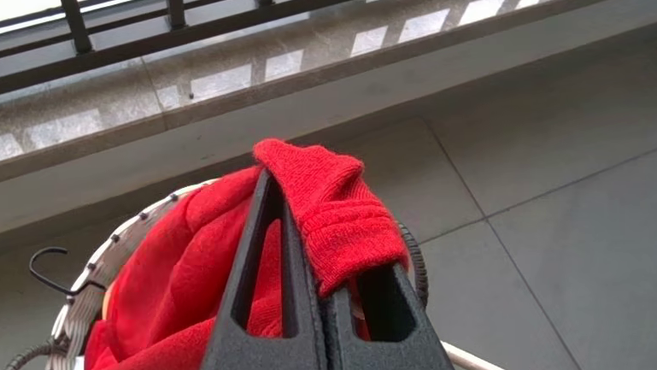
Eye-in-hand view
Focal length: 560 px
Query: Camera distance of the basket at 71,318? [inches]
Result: 22 inches.
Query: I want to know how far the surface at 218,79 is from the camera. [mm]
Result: Looks like 779 millimeters.
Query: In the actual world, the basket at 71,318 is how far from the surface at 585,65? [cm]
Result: About 117 centimeters, straight-line.
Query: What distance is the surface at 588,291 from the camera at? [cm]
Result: About 104 centimeters from the camera.
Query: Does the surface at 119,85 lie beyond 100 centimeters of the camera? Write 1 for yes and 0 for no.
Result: 0
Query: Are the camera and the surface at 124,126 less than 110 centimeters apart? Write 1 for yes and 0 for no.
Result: 1
